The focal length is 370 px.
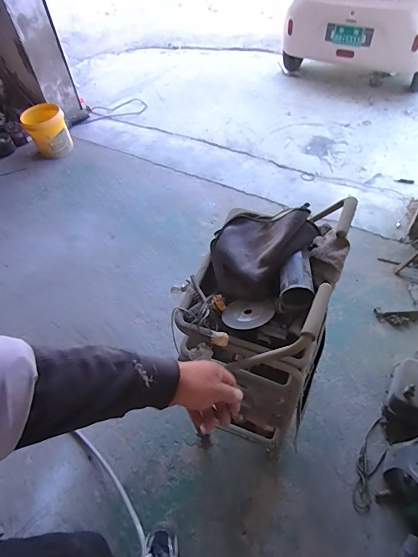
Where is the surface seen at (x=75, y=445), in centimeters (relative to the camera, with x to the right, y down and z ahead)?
(-48.2, 60.4, 133.8)

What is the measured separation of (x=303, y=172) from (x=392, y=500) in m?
1.744

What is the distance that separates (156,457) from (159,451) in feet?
0.071

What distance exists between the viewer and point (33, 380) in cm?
34.2

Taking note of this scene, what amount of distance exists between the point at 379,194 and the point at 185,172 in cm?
113.9

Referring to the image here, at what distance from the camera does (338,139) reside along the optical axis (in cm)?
249.5

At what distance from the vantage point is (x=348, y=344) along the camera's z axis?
4.910 feet

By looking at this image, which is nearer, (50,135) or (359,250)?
(359,250)

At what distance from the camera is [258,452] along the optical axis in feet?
4.223

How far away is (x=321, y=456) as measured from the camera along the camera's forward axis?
1256 mm

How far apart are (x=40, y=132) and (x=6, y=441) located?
99.33 inches

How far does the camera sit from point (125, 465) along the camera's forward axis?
1295mm

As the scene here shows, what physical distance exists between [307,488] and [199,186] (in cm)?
164.2

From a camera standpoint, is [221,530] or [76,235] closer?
[221,530]

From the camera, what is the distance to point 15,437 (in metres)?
0.340

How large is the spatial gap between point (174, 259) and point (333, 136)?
4.860 ft

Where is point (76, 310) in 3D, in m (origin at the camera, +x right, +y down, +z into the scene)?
(-0.647, 0.156, 1.815)

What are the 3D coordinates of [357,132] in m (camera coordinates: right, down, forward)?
(1.025, -1.011, 2.560)

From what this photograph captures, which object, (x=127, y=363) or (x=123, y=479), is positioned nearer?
(x=127, y=363)

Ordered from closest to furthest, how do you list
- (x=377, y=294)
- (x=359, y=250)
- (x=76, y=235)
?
(x=377, y=294) < (x=359, y=250) < (x=76, y=235)

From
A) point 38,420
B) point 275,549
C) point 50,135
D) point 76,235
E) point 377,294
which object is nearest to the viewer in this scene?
point 38,420

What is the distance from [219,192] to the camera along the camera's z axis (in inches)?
84.88

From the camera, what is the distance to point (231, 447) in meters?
1.303
